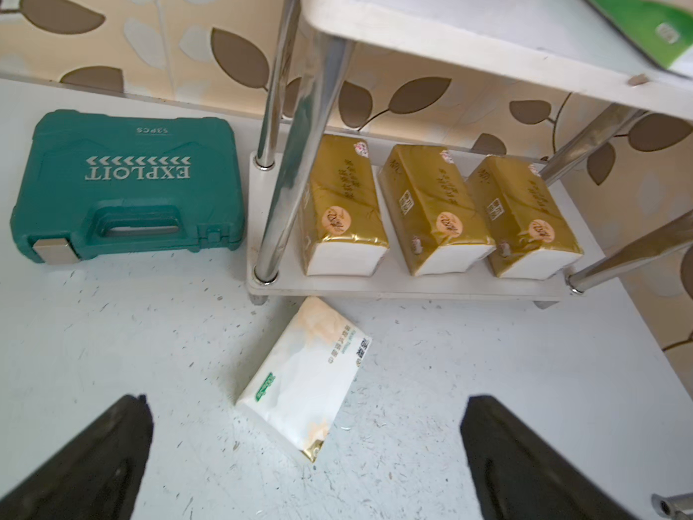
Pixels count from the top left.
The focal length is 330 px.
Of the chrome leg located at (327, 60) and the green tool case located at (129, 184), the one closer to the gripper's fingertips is the chrome leg.
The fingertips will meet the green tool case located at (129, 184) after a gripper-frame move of 8.5 inches left, 2.1 inches down and 12.4 inches forward.
